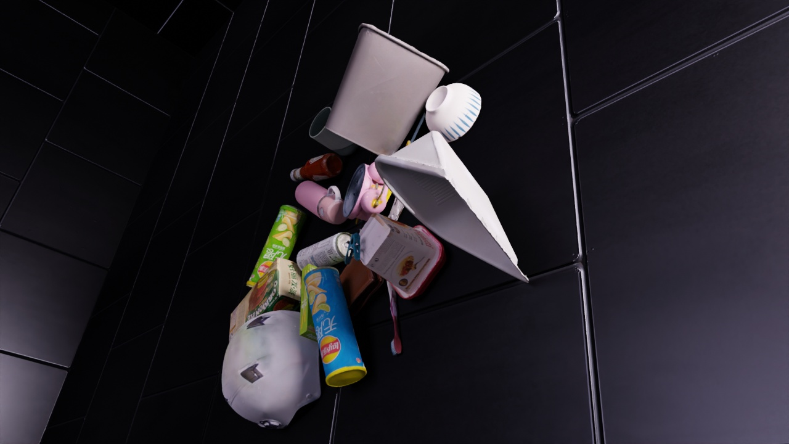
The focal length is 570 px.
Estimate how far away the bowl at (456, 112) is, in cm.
109.5
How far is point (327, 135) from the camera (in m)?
1.326
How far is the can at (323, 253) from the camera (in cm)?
121.1
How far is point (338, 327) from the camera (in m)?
0.989
